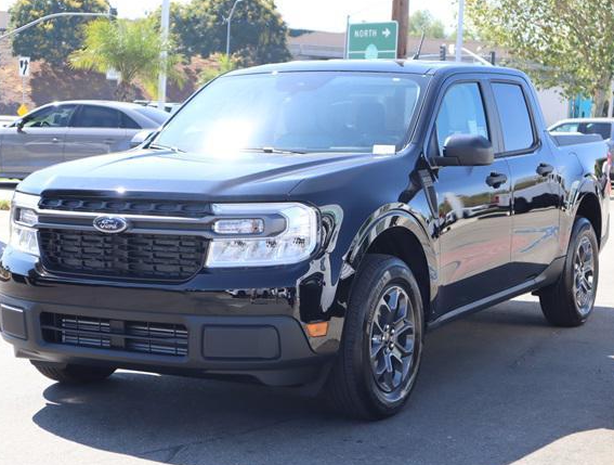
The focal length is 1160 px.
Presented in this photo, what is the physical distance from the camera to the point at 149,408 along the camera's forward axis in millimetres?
6000

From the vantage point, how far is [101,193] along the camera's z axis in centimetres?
536

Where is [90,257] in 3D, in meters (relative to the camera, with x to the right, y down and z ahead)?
(-1.01, 0.12, 5.41)

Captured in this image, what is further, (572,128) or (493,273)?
(572,128)

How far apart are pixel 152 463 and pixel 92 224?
1128 millimetres

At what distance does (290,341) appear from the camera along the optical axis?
517 centimetres

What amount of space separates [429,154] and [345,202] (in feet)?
3.36

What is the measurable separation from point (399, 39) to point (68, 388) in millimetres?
15275

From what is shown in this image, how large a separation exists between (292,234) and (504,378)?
2274mm

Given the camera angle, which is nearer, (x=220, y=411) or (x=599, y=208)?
(x=220, y=411)

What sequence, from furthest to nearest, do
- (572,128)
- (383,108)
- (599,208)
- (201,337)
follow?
(572,128), (599,208), (383,108), (201,337)

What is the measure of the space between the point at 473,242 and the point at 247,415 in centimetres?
171

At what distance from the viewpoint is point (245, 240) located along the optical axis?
5178 mm

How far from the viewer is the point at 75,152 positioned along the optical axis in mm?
19228

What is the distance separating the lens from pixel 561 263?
8.25 metres

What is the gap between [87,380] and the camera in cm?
645

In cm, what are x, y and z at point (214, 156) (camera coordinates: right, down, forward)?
(-49, -40, 614)

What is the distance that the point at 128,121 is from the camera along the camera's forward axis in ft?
62.6

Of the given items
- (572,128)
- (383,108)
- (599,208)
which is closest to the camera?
(383,108)

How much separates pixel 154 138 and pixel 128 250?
1.74 metres

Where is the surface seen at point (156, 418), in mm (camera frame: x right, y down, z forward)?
(-749, 926, 5784)

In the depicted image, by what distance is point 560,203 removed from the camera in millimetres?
8033

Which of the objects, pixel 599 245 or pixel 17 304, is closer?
pixel 17 304
